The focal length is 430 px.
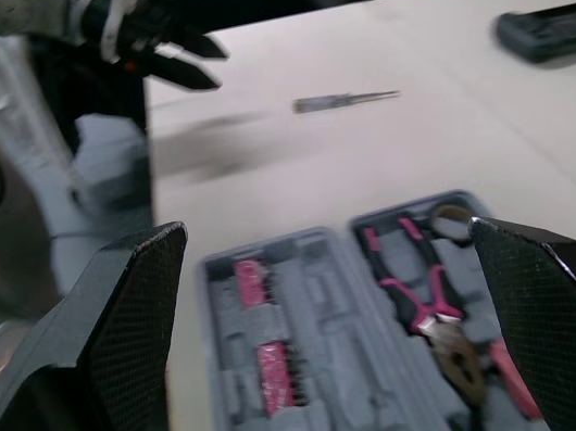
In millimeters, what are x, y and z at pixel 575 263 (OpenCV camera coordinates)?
(48, 8, 69)

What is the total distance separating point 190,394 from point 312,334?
0.303ft

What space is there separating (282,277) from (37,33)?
12.93 inches

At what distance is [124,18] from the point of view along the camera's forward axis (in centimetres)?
38.4

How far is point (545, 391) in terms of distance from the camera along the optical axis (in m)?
0.075

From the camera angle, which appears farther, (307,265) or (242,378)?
(307,265)

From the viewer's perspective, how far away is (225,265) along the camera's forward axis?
1.158ft

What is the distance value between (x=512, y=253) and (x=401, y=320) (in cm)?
24.2

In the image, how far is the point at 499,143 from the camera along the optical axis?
44.3cm

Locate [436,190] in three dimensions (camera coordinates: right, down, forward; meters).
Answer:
(0.142, -0.024, 0.405)

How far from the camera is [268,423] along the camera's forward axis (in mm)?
267

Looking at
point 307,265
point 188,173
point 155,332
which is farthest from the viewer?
point 188,173

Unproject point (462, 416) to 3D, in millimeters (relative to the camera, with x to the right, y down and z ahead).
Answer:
(107, 124, 263)

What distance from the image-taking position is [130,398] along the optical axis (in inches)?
2.69

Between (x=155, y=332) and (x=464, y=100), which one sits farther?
(x=464, y=100)

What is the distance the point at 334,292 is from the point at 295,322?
4.3cm

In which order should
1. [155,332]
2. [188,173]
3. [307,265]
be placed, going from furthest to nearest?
[188,173]
[307,265]
[155,332]

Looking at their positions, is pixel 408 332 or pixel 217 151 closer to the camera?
pixel 408 332

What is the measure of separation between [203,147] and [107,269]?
438 millimetres

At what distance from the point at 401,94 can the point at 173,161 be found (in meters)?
0.289

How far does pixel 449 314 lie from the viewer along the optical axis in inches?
11.97

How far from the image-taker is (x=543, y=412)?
0.077m

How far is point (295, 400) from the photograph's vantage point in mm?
274
